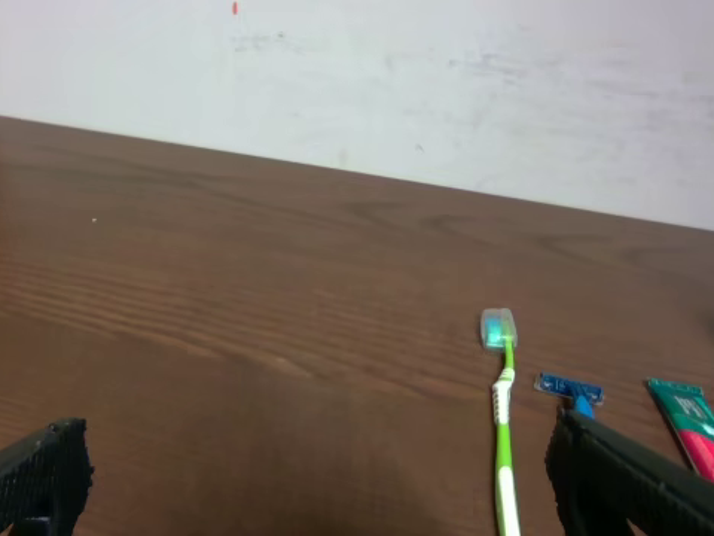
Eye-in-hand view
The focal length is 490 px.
When the toothpaste tube seen at column 682, row 402 is dragged toward the photo's centre, which side of it leads, left or right?
left
If the toothbrush seen at column 500, row 334 is nudged a bit to the right in the camera view, does the horizontal gap between it and the toothpaste tube seen at column 682, row 402 shrink?
yes
